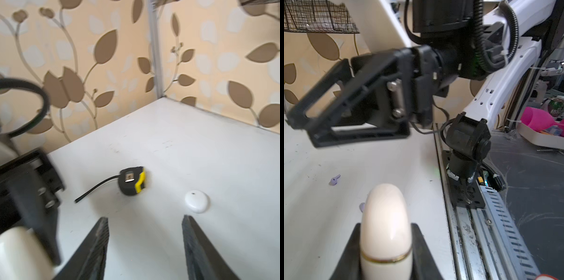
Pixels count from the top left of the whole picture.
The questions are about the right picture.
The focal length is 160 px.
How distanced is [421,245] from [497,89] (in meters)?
0.370

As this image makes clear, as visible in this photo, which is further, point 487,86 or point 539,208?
point 539,208

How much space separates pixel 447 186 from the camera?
423 millimetres

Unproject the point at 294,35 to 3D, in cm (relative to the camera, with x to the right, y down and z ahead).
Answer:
(-51.1, -39.3, 54.6)

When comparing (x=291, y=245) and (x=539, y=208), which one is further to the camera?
(x=539, y=208)

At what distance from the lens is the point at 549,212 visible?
415mm

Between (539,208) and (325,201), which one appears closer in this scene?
(325,201)

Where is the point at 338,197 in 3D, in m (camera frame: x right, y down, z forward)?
(-0.193, 0.122, 0.331)

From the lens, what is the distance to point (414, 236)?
0.265 ft

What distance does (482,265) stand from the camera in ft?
0.961

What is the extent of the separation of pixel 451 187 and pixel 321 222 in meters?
0.294

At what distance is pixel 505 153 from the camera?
600 mm

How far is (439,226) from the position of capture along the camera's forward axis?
1.084 feet

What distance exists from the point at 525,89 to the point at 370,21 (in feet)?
2.178

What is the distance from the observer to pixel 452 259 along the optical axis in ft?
0.941

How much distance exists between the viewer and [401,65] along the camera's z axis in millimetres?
118

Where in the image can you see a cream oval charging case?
(385,216)

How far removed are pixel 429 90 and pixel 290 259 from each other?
31.8cm
